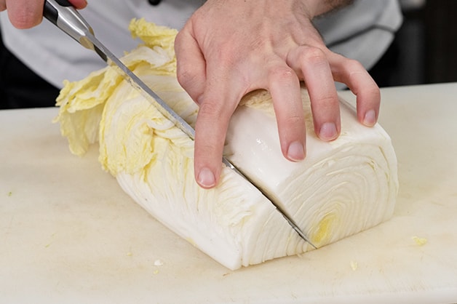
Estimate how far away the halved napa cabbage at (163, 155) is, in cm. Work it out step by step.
Opposite edges: (130, 26), (395, 207)
True size ≈ 22.6 cm
Apparent size = sqrt((395 - 130)^2 + (207 - 26)^2) = 321 px
Focal length ≈ 1200 px
Depth = focal length * true size / apparent size = 1200 * 22.6 / 321 = 84.5 cm
